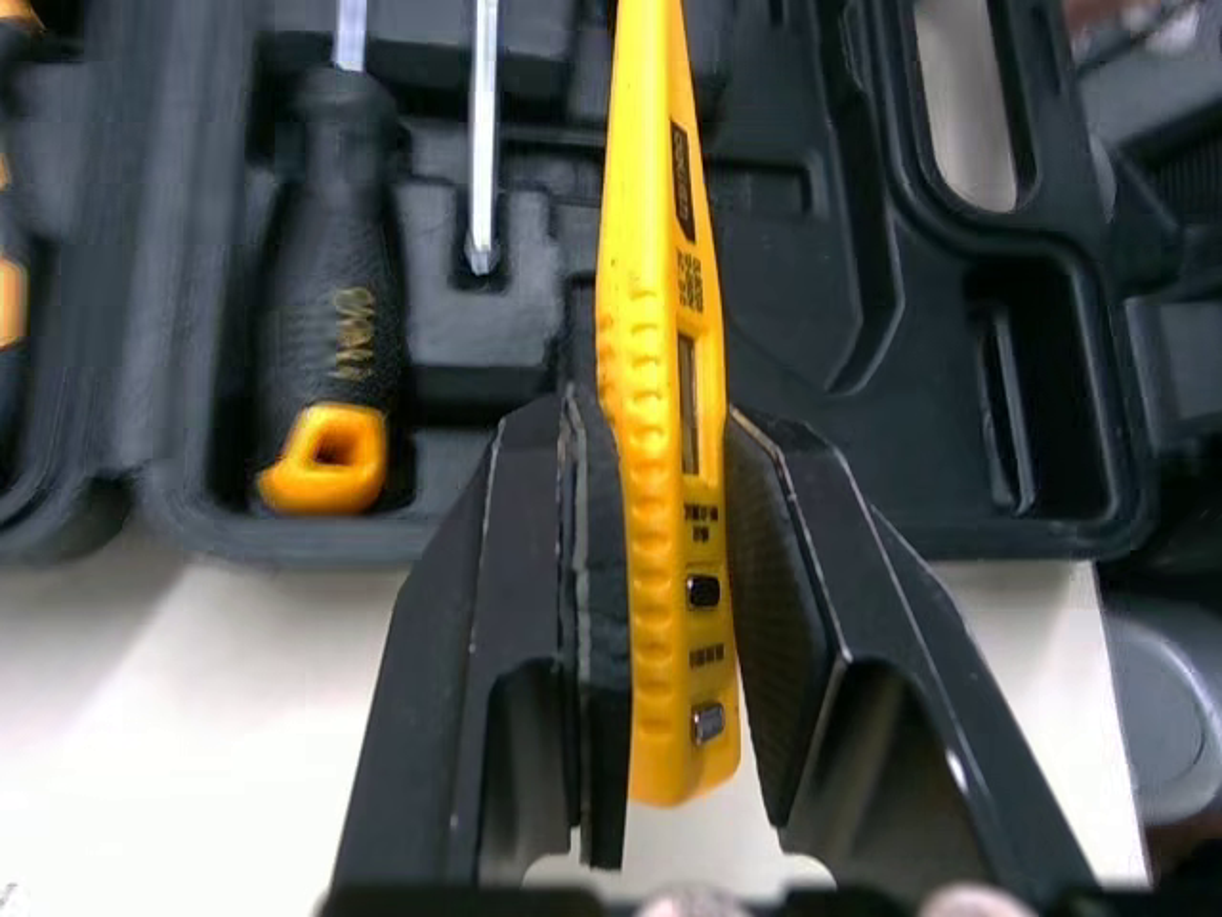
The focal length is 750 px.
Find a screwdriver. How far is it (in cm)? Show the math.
Position in the image: (333, 335)
Edges: (271, 255), (397, 260)
Span in pixels = sqrt((397 - 271)^2 + (260 - 255)^2) = 126 px
Actual span ≈ 2.0 cm
Depth = focal length * actual span / span in pixels = 750 * 2.0 / 126 = 11.9 cm
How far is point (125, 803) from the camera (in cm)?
11.1
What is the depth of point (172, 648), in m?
0.116
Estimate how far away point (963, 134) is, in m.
0.173
